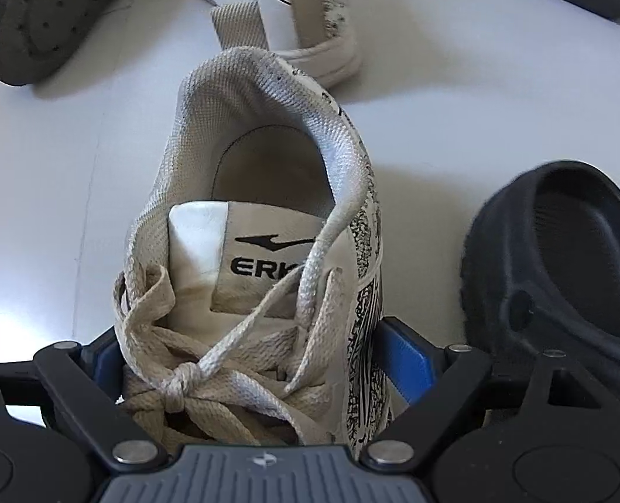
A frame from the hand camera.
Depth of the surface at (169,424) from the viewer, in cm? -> 10.3 cm
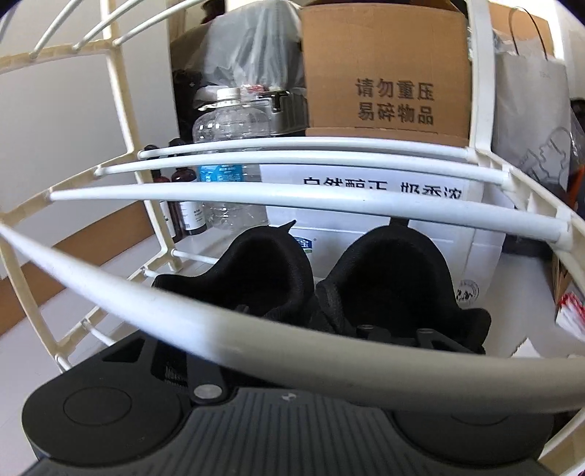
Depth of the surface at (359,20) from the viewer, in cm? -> 29.8 cm
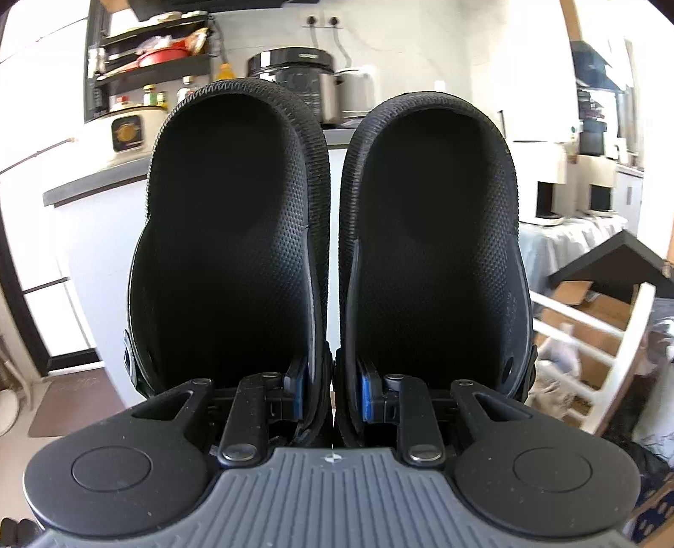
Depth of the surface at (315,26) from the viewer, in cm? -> 95.0 cm
